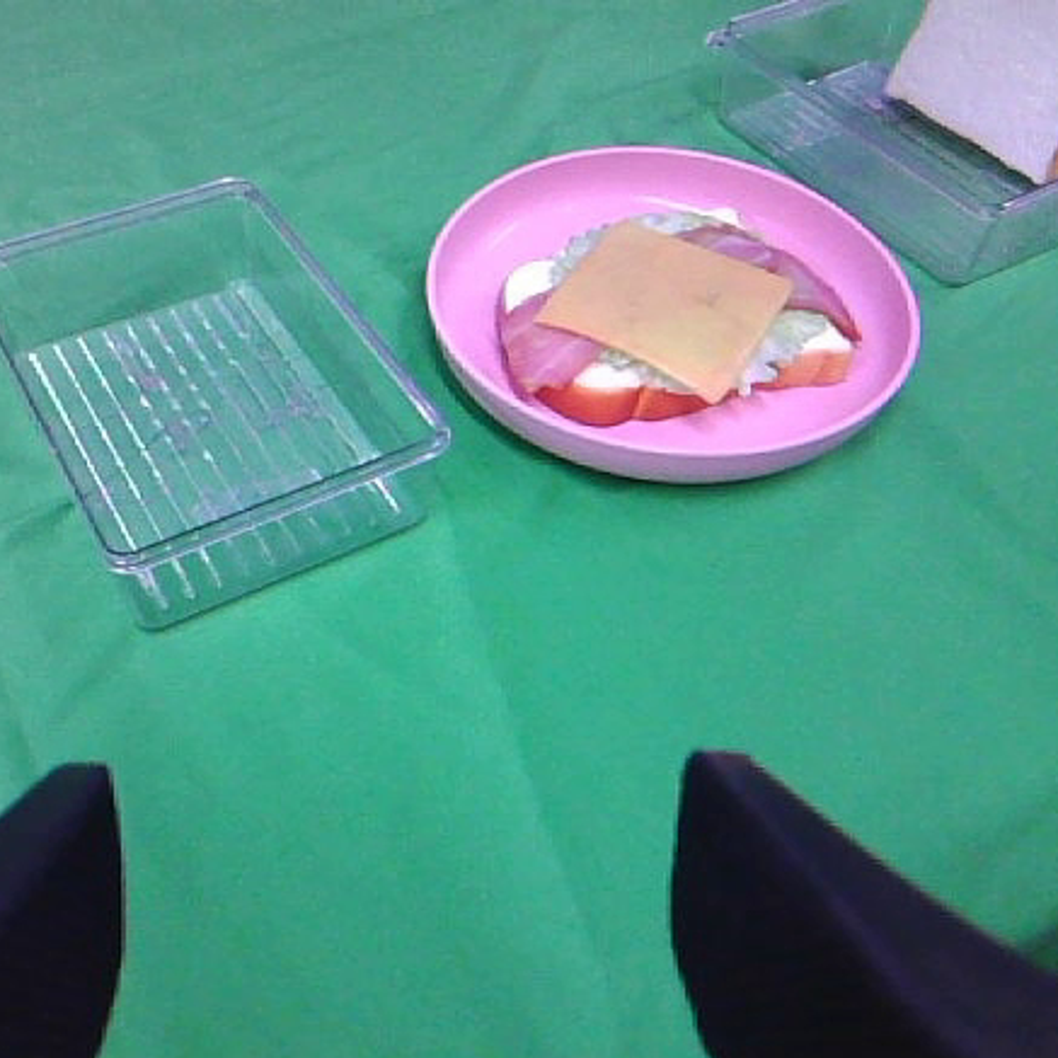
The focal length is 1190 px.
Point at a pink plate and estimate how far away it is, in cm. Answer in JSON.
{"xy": [529, 211], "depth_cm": 58.1}
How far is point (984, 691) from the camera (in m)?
0.427
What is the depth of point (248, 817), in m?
0.391
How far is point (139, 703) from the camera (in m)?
0.419
